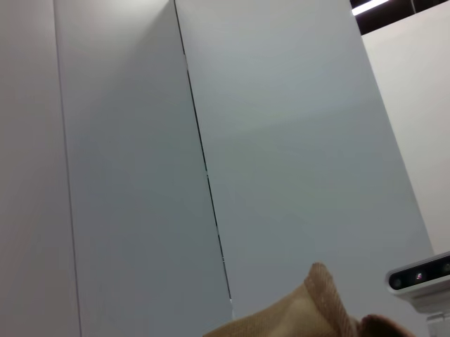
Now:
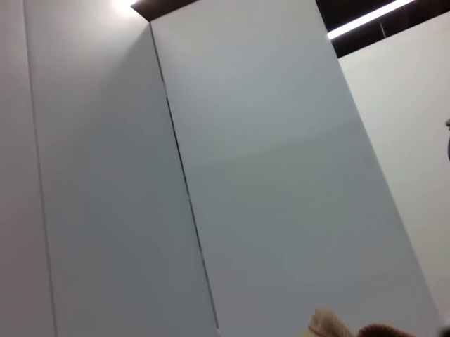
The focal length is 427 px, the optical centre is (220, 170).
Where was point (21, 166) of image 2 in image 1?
[48, 133]
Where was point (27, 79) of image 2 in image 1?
[54, 50]
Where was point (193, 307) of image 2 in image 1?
[208, 274]
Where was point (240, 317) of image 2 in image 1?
[253, 286]
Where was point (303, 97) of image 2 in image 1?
[323, 73]
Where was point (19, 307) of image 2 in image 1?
[46, 264]
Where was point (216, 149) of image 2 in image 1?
[235, 124]
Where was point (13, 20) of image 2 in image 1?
out of view
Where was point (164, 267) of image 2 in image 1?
[181, 235]
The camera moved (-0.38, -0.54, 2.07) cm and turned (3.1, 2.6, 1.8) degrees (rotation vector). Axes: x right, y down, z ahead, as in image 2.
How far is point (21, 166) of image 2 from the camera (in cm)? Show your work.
Match in image 1: (48, 133)
Lens distortion: small
Corrected for the turn = (48, 133) rotated by (-3.1, -2.6, -1.8) degrees = (25, 162)
Disparity in x = 25 - 21 = 4 px, too small to triangulate
Depth: about 56.5 cm
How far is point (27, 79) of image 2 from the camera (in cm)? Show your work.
Match in image 1: (54, 50)
Lens distortion: small
Corrected for the turn = (54, 50) rotated by (-3.1, -2.6, -1.8) degrees = (30, 78)
Disparity in x = 30 - 27 = 3 px, too small to triangulate
Depth: about 63.1 cm
